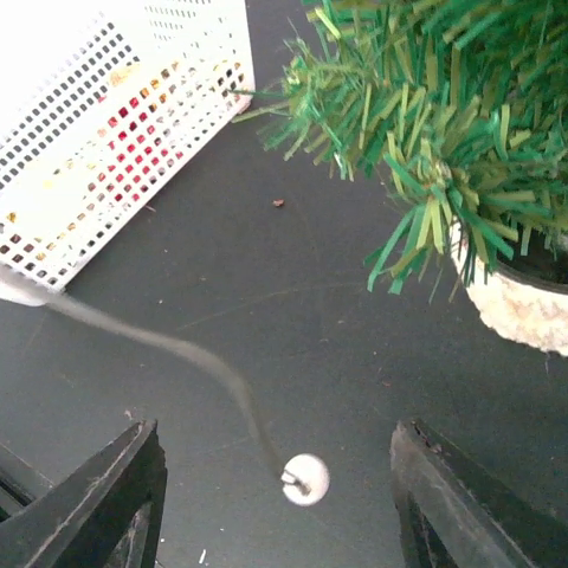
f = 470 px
Do you think the basket seen at column 136, row 95 or the white bulb seen at column 305, row 468 is closer to the camera? -> The white bulb.
